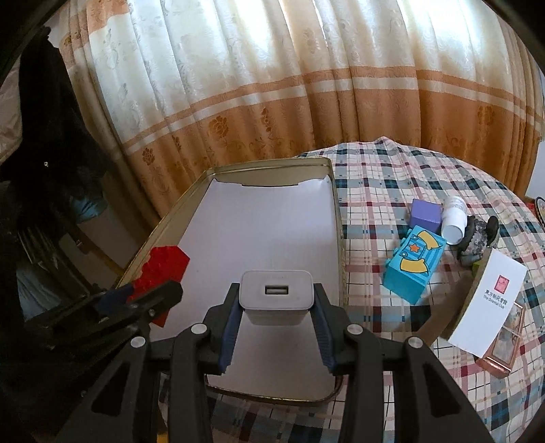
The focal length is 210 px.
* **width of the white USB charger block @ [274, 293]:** 39 mm
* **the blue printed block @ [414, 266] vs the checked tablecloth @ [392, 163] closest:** The blue printed block
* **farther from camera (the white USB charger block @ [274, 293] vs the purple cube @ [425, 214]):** The purple cube
